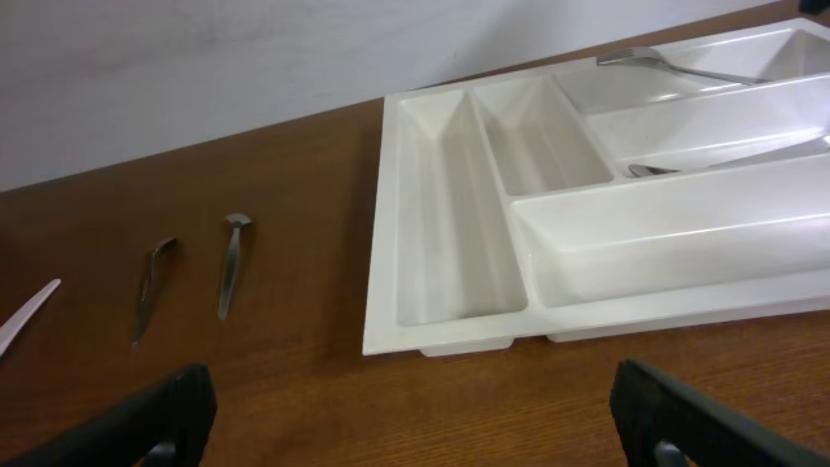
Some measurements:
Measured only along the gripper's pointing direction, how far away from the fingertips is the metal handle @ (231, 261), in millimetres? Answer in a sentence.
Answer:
Along the tool axis, the metal handle @ (231, 261) sits beyond the tool tip by 255 mm.
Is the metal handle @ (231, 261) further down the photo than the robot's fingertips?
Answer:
No.
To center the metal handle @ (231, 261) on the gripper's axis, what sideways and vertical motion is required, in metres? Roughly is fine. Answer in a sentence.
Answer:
To center the metal handle @ (231, 261) on the tool axis, the gripper moves 0.17 m to the left and 0.11 m down.
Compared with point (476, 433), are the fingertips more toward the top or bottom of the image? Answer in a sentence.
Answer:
The fingertips are nearer the top of the image than point (476, 433).
